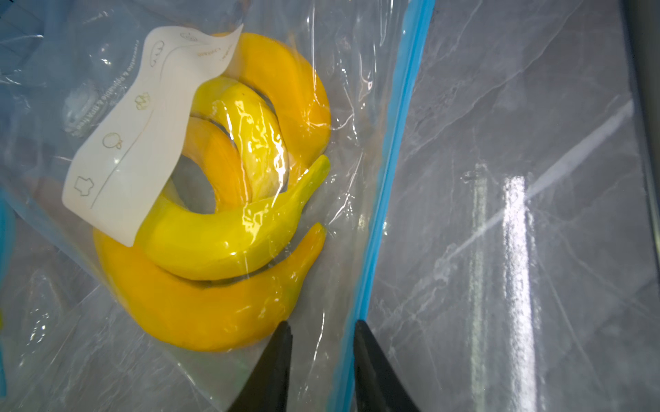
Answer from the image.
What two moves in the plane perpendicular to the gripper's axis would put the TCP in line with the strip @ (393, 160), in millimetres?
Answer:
43 mm right, then 45 mm up.
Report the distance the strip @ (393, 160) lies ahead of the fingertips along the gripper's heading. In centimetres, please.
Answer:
Approximately 7.6 cm.
